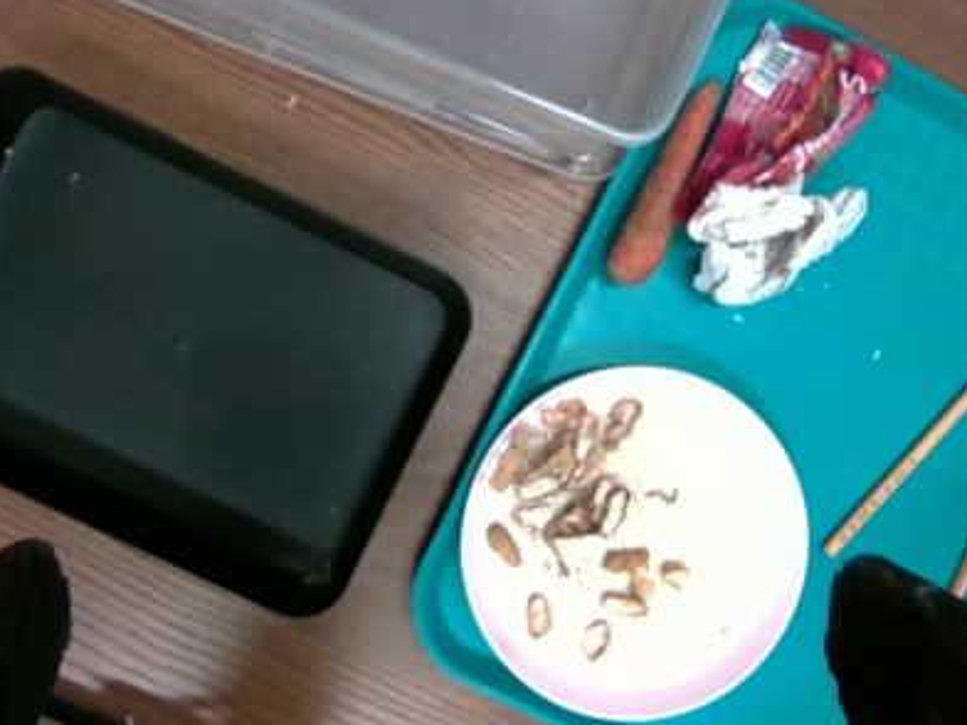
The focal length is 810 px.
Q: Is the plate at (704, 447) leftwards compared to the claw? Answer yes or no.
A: no
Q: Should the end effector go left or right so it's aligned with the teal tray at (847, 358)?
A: right
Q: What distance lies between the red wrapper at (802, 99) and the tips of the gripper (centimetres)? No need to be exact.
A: 42 centimetres
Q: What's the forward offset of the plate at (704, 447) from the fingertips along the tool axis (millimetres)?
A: 285 millimetres
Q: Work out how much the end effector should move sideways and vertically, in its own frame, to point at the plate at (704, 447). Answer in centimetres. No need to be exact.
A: right 14 centimetres, down 19 centimetres
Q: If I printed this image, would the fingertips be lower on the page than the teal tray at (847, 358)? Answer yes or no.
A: yes
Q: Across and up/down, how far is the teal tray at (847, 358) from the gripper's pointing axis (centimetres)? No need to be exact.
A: right 22 centimetres, down 16 centimetres
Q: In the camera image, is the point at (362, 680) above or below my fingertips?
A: below
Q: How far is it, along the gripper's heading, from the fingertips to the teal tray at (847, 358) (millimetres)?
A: 322 millimetres
